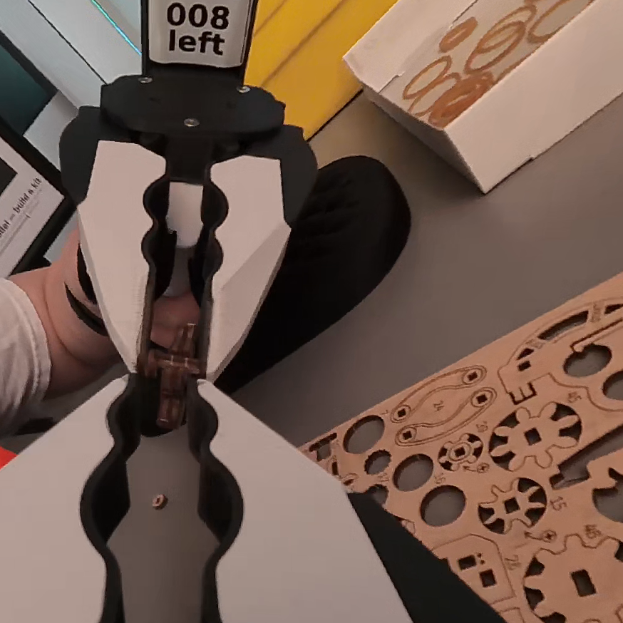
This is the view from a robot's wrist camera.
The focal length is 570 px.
Question: In the actual world, point <547, 185> is how far from point <527, 304>?
Options: 5.7 centimeters | 23.2 centimeters | 2.8 centimeters | 11.5 centimeters
Answer: 5.7 centimeters

Question: I'd like to know the distance between point <385, 149> and point <456, 589>.
Options: 30.8 centimeters | 51.8 centimeters
Answer: 30.8 centimeters

Question: Is point <456, 589> nearer to the camera than point <366, 392>, or the other way round?
Options: point <366, 392> | point <456, 589>
Answer: point <456, 589>

Question: Can you tell how far point <495, 405> is from the camera?
Options: 173.6 centimeters | 38.6 centimeters | 18.2 centimeters | 81.8 centimeters
Answer: 18.2 centimeters

Question: Tell me the distance from the camera to point <527, 304>.
Options: 31.8 centimeters | 21.0 centimeters | 13.9 centimeters
Answer: 21.0 centimeters

